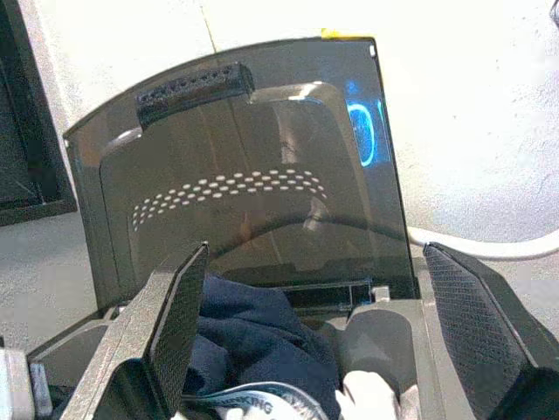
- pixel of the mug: Not in view
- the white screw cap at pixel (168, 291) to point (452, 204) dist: Not in view
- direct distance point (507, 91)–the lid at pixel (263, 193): 36.8cm
